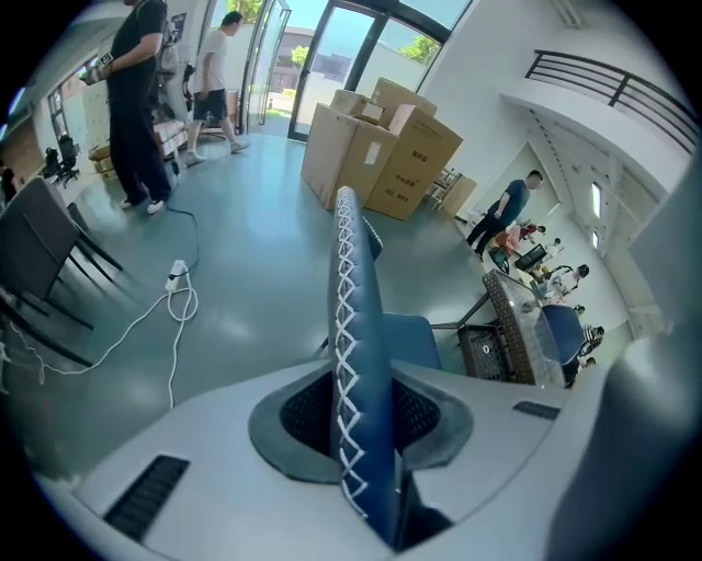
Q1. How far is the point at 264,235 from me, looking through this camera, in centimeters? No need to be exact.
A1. 110 centimeters

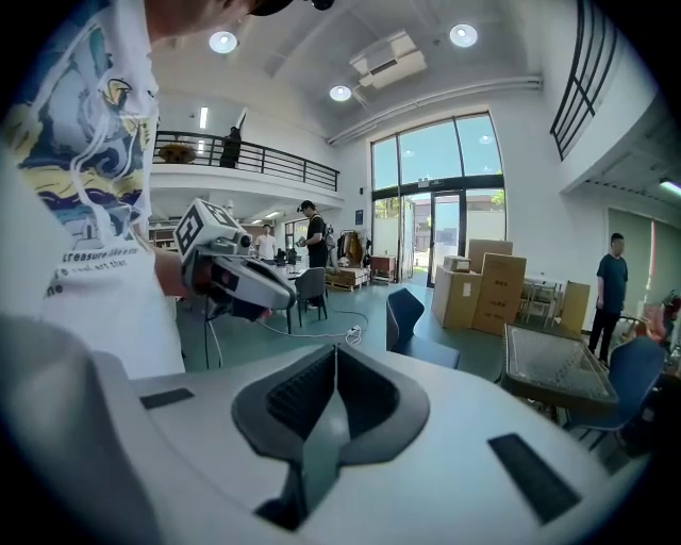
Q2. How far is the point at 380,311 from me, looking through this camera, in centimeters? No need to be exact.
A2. 269 centimeters

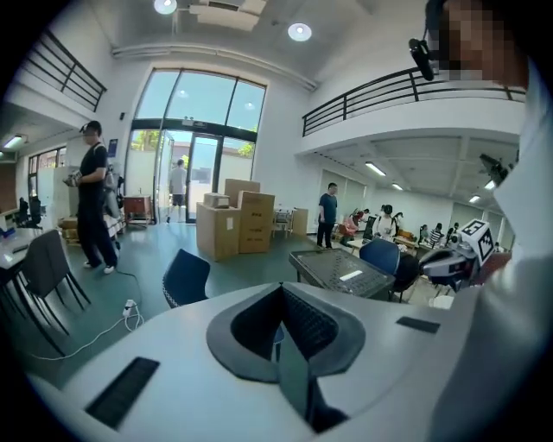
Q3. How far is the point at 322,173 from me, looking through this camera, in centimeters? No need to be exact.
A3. 460 centimeters

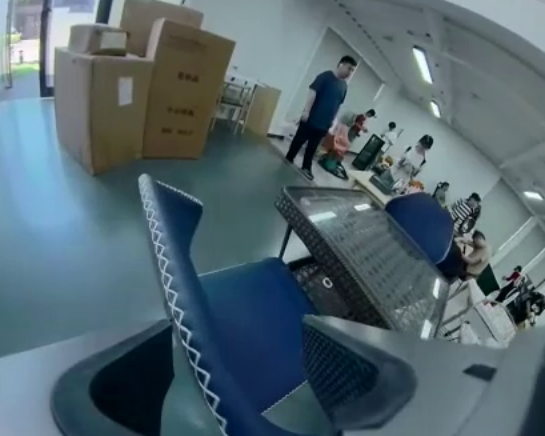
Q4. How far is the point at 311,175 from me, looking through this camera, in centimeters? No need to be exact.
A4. 319 centimeters

